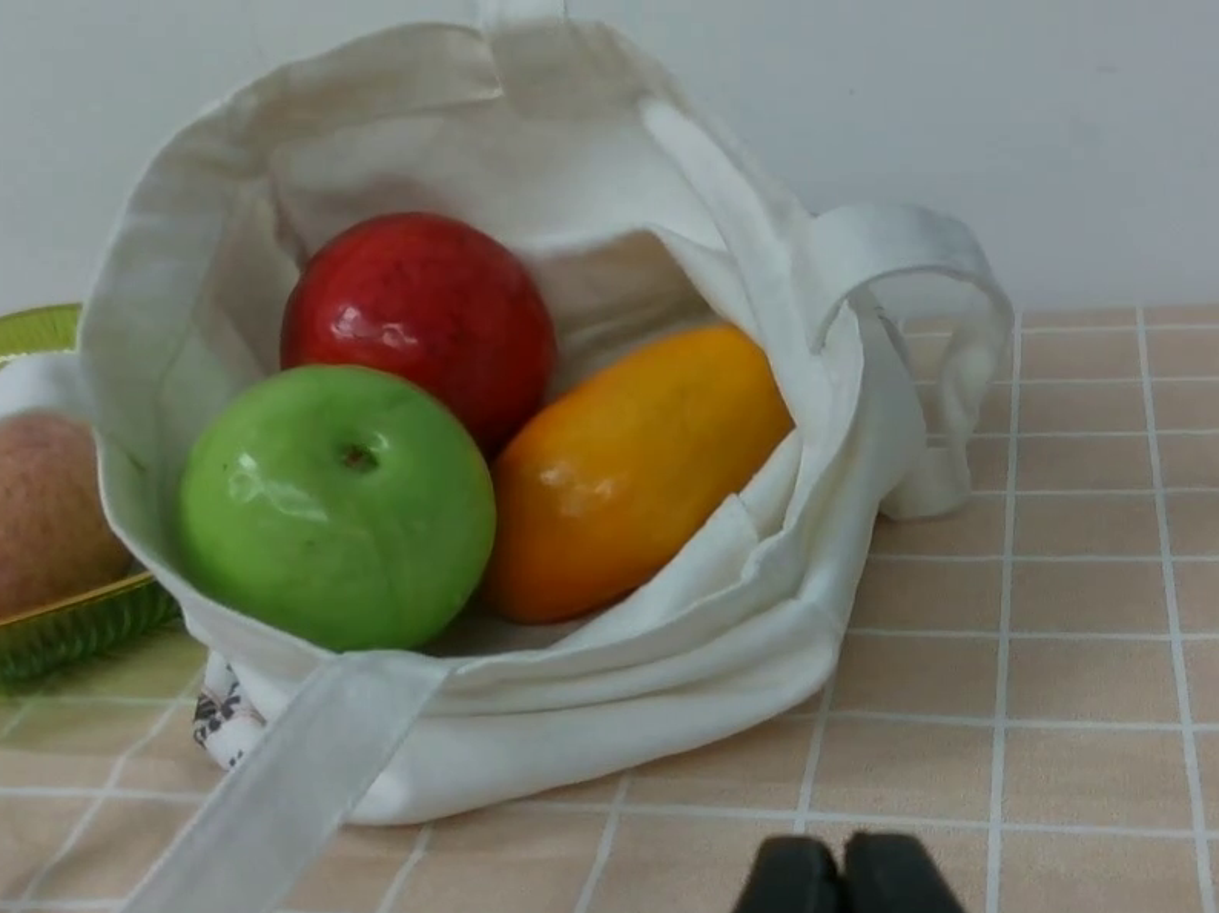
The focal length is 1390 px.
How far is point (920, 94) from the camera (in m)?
0.56
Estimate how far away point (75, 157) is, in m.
0.62
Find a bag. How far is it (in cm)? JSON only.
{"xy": [508, 125], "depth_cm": 43.2}
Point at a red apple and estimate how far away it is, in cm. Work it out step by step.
Pixel: (413, 304)
Endpoints: (306, 266), (550, 370)
Apparent span = √((550 - 306)² + (370 - 266)²) = 265 px
True span ≈ 7.8 cm
Distance from the camera = focal length × true span / apparent span = 1390 × 7.8 / 265 = 40.9 cm
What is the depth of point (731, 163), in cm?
40.3
